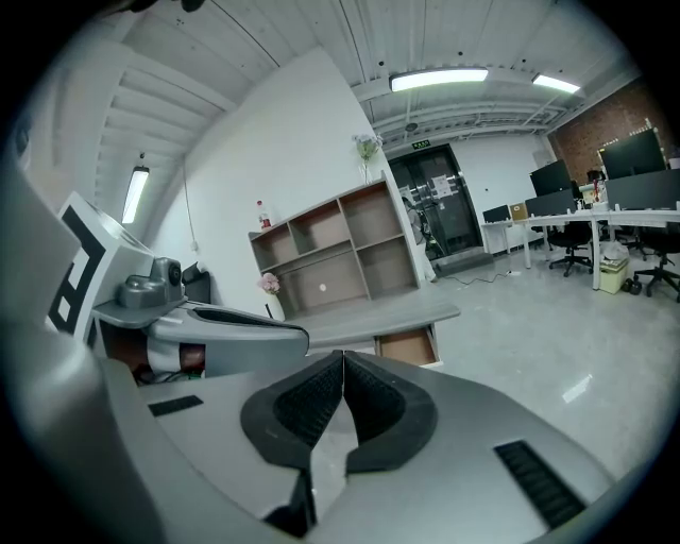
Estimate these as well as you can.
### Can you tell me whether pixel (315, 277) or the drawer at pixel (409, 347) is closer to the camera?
the drawer at pixel (409, 347)

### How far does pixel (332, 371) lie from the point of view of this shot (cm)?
9 cm

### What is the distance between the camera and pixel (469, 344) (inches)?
42 in

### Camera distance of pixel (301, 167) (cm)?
90 cm

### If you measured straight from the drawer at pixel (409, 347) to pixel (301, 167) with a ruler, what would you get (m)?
1.14 m

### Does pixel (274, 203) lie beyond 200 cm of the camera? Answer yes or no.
no

